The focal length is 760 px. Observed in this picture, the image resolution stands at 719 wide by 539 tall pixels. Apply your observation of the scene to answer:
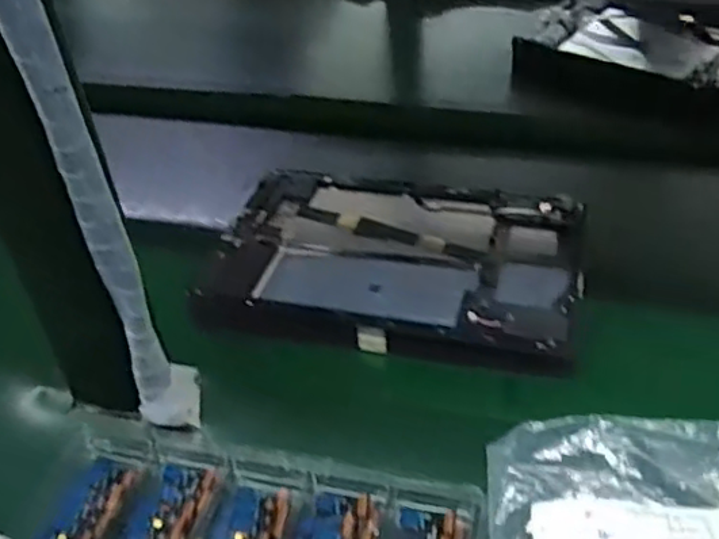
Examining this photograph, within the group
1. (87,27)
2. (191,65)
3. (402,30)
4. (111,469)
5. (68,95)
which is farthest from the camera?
(191,65)

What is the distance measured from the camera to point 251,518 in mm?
367

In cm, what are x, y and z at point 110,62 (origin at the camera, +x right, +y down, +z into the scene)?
(-41.3, -34.3, 127.9)

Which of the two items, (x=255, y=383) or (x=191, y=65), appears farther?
(x=191, y=65)

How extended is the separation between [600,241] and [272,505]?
807 mm

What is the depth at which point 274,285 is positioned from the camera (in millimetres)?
478

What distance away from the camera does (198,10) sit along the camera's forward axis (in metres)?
1.338

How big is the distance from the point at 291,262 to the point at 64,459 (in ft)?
0.581

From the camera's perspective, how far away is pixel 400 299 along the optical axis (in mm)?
458

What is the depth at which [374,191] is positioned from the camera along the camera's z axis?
54.9 cm

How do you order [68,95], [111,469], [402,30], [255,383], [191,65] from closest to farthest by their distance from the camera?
[68,95] < [111,469] < [255,383] < [402,30] < [191,65]

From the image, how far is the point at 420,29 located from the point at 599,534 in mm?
712

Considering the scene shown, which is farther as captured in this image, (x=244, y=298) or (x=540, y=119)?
(x=540, y=119)

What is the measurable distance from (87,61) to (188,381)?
0.962m

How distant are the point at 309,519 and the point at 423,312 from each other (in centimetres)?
14.2

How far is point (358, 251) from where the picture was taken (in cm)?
49.6

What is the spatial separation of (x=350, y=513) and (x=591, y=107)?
0.778m

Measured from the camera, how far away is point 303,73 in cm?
148.2

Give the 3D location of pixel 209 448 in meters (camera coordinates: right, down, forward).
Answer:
(-0.079, 0.095, 0.405)

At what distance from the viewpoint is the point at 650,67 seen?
67.9cm

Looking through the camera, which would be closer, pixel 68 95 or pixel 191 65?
pixel 68 95

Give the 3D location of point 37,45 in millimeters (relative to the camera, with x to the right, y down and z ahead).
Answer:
(-115, -80, 277)

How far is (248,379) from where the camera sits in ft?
1.443
